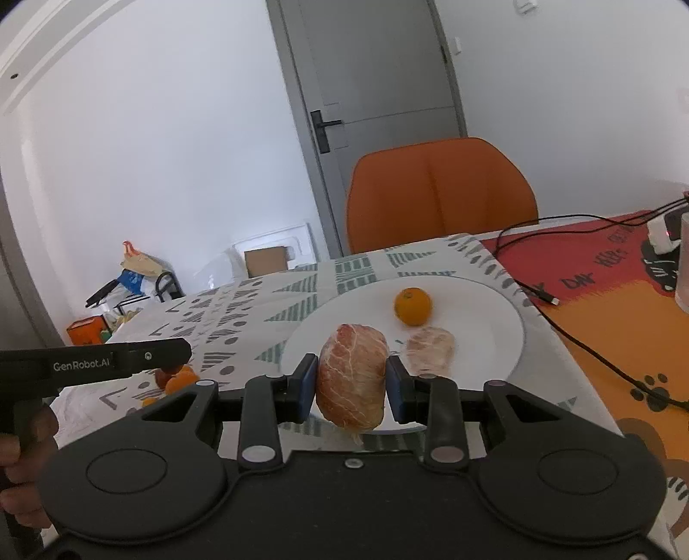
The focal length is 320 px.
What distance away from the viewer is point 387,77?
1400 mm

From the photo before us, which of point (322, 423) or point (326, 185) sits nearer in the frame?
point (322, 423)

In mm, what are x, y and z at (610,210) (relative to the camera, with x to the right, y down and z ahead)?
(690, -201, 645)

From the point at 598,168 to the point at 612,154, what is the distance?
0.268 ft

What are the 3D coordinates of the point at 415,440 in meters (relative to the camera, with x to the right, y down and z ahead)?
(0.043, 0.109, 0.204)

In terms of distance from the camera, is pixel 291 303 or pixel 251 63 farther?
pixel 251 63

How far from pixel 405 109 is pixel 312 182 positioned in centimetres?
62.5

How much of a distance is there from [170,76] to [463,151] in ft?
5.51

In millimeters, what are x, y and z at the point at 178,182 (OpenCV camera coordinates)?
(-1006, -593, 1583)

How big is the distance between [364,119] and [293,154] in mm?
408

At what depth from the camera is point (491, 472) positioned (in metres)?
0.05

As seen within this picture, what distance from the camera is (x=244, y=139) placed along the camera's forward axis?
151.7 centimetres

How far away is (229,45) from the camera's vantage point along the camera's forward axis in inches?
50.30

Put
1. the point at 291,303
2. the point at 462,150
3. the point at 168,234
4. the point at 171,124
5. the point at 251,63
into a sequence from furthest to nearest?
1. the point at 168,234
2. the point at 171,124
3. the point at 251,63
4. the point at 462,150
5. the point at 291,303

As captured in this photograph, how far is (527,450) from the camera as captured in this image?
5.3cm

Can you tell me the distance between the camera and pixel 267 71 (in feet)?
4.47

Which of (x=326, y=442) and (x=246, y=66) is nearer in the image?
(x=326, y=442)

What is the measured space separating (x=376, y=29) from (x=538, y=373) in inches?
69.20

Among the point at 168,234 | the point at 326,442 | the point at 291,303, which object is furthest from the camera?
the point at 168,234

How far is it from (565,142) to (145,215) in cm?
212.2

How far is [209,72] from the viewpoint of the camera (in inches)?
52.61

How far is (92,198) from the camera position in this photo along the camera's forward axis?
1558 millimetres

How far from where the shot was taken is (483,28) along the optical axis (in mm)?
909
